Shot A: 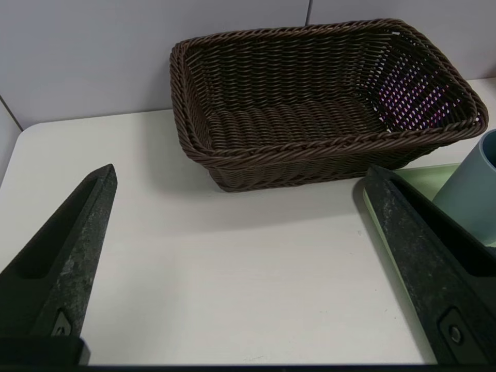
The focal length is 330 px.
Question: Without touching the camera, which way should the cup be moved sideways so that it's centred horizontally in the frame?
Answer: Left

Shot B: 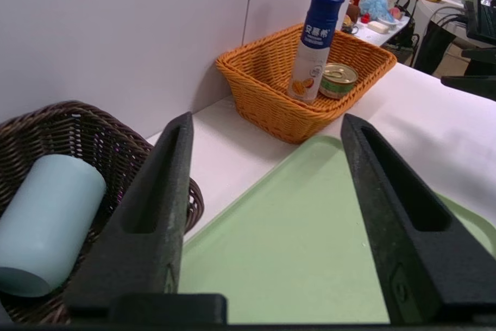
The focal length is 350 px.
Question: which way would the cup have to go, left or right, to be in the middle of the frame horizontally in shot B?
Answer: Right

